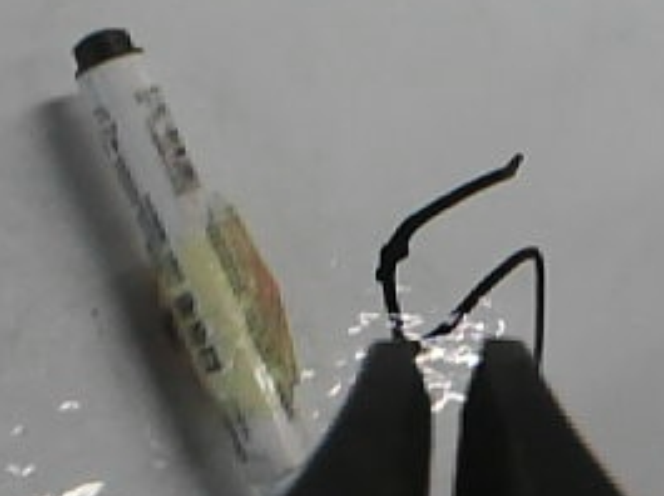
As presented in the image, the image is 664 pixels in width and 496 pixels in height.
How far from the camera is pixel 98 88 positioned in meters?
0.274

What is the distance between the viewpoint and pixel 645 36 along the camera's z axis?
406 mm

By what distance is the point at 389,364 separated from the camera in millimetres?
108

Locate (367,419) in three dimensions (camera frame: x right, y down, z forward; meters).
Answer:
(0.003, 0.013, 0.097)

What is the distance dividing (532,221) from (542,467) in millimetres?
278

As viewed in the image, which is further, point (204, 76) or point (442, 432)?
point (204, 76)

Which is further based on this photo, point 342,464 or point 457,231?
point 457,231

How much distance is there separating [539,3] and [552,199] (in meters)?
0.064

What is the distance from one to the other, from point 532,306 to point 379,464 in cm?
27.3

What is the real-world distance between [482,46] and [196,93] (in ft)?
0.322

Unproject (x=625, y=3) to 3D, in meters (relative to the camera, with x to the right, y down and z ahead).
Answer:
(0.098, -0.082, 0.404)

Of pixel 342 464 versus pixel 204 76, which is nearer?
pixel 342 464

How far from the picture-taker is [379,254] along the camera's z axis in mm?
333

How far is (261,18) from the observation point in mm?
325

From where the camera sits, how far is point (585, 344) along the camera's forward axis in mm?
367

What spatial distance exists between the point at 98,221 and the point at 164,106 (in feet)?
0.106

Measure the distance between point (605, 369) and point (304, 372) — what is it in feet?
0.338

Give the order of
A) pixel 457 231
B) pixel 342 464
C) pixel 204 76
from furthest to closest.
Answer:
pixel 457 231 → pixel 204 76 → pixel 342 464

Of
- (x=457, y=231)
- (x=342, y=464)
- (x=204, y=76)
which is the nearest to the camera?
(x=342, y=464)

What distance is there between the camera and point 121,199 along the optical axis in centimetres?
29.7

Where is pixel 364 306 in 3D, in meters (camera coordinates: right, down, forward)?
(0.009, 0.015, 0.327)

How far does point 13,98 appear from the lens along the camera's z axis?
0.939 ft

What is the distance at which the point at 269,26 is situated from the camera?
1.070 ft
